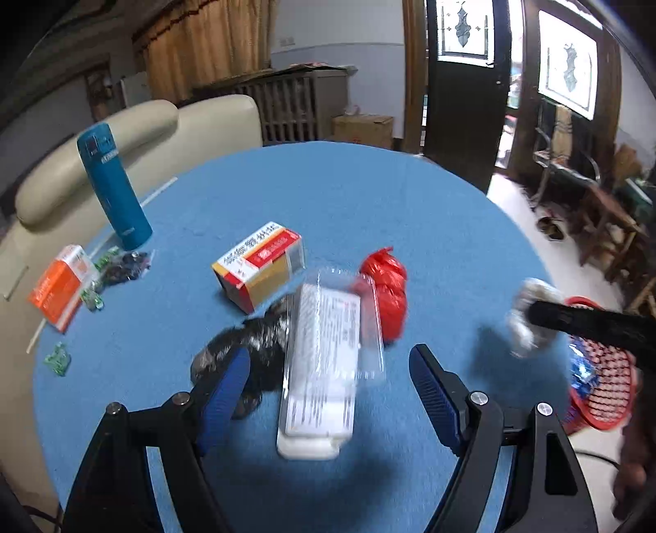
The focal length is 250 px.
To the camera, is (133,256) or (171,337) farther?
(133,256)

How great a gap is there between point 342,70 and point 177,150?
76.24 inches

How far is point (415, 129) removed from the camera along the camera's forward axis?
1.970 metres

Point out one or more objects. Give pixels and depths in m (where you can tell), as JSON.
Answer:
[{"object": "teal bottle", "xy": [113, 184]}, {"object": "red bag", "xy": [387, 294], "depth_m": 0.183}, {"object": "orange box", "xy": [59, 284]}, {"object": "black bag", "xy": [246, 340], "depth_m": 0.165}, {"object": "cream sofa", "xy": [123, 136]}, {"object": "white label", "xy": [323, 360], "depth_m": 0.158}]

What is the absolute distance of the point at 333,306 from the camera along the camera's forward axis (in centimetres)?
17.3

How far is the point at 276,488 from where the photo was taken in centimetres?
13.0

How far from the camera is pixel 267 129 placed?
6.228 ft

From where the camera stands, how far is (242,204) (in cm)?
38.9

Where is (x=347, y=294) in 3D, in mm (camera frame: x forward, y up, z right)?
(178, -9, 14)

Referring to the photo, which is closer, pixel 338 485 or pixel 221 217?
pixel 338 485

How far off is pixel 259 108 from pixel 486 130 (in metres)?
1.820

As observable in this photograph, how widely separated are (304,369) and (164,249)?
310 mm

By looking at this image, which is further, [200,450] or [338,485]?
[338,485]

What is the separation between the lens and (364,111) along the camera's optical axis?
2030 millimetres

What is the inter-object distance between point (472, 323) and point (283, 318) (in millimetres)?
175

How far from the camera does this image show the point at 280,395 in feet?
0.596

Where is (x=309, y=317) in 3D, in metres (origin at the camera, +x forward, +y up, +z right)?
(0.166, -0.023, -0.012)

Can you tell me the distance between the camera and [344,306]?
0.175 m
